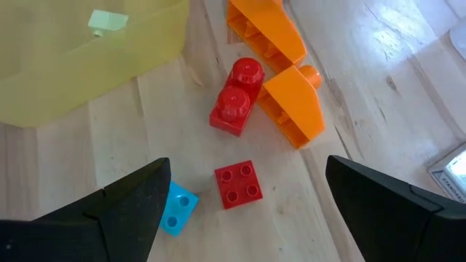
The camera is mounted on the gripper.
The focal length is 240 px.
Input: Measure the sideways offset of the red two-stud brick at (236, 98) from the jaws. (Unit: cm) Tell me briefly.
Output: Approximately 0.7 centimetres to the left.
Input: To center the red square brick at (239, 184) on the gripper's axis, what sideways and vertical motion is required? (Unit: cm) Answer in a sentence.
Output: It's 0.5 centimetres to the left and 4.9 centimetres down.
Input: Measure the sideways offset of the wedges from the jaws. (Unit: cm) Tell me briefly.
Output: Approximately 3.5 centimetres to the right.
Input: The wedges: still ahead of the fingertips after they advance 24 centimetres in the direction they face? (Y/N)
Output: N.
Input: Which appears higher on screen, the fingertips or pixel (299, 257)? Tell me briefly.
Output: In the image, the fingertips appear higher than pixel (299, 257).
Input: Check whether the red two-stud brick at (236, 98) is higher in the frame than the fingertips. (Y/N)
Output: Y.
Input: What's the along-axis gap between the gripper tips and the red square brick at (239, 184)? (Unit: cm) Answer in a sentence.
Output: It's 6.3 centimetres.
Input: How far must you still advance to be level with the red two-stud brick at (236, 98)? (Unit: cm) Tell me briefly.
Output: The red two-stud brick at (236, 98): 9.3 centimetres.
